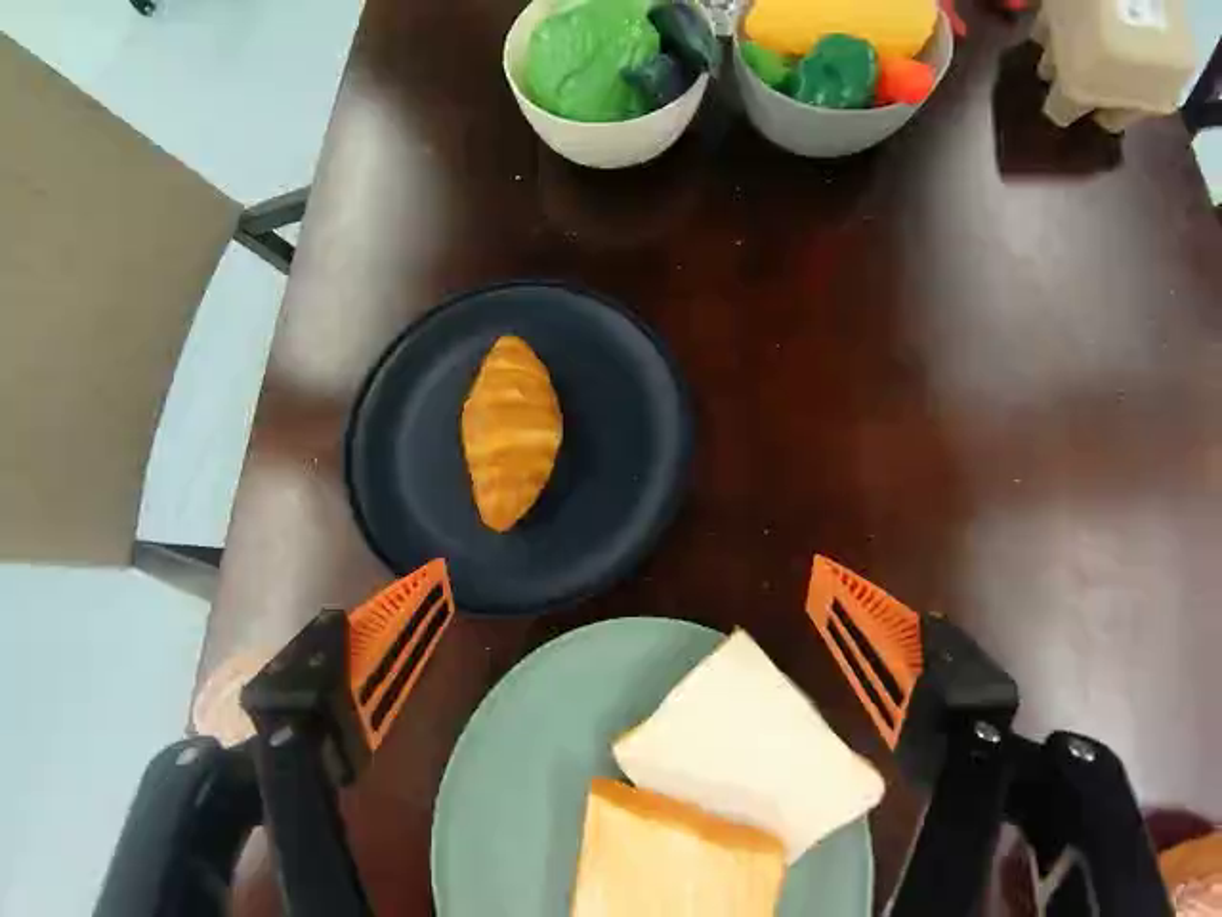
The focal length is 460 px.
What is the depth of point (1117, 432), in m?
0.320
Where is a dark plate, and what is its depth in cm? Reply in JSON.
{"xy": [629, 505], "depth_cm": 32.6}
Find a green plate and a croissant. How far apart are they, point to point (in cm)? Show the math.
Green plate: at (501, 791), depth ≈ 28.6 cm
Croissant: at (512, 432), depth ≈ 30.1 cm
Gap across the image ≈ 22.8 cm
Depth gap = 30.1 - 28.6 = 1.5 cm
Total distance = sqrt(gap across the image^2 + depth gap^2) = sqrt(22.8^2 + 1.5^2) = 22.8 cm
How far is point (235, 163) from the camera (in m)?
1.382
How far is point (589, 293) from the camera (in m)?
0.358
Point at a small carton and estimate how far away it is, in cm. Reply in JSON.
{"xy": [1112, 63], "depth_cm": 32.8}
